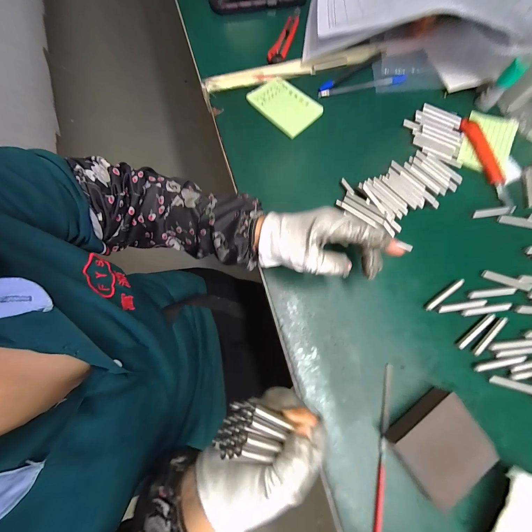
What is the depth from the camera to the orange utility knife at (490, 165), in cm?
34.6
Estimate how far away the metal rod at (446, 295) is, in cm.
29.6
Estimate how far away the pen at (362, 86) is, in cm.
37.9
